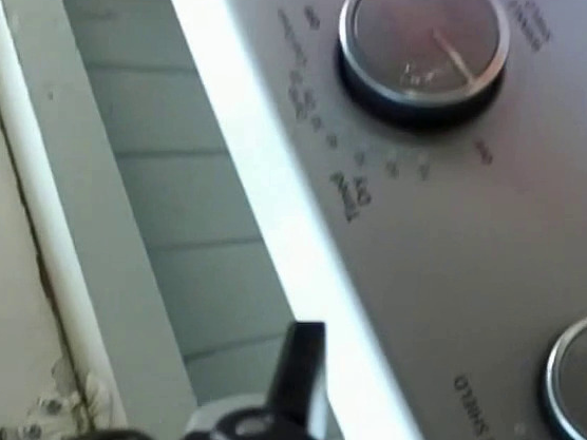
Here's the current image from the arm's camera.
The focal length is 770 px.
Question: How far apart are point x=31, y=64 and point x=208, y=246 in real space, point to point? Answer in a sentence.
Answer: They're about 17.7 centimeters apart.

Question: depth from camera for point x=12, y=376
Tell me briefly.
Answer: Roughly 48.4 centimeters from the viewpoint.

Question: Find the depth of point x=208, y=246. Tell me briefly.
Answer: Somewhere near 61.5 centimeters.

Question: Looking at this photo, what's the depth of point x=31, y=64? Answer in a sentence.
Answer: I'd say 55.4 centimeters.

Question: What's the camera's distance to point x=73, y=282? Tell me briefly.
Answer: Somewhere near 49.6 centimeters.

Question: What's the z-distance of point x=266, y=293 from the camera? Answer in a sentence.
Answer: It's roughly 61.1 centimeters from the lens.

